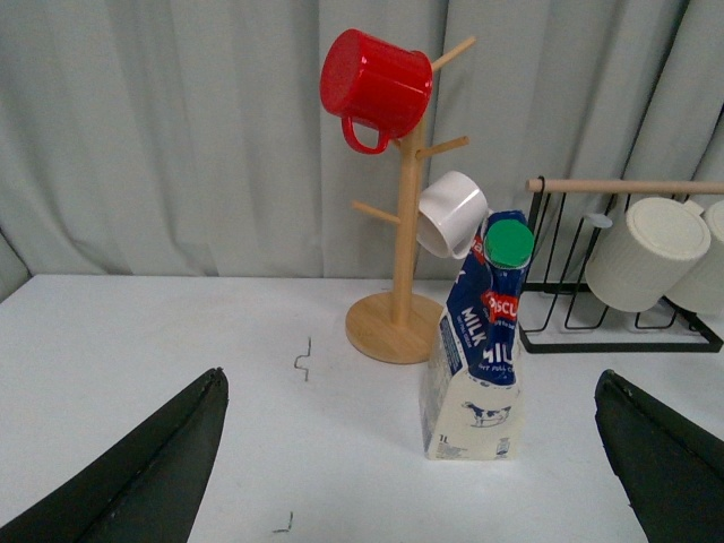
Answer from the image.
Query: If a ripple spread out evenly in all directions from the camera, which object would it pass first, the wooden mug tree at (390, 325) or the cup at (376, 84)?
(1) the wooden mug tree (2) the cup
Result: 2
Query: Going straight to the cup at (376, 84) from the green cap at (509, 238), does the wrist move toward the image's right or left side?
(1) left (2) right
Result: 1
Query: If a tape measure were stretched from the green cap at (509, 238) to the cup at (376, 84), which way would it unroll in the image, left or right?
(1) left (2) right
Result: 1
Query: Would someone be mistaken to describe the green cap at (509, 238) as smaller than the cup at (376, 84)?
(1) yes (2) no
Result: 2
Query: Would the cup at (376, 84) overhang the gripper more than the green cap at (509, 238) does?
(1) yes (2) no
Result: 1
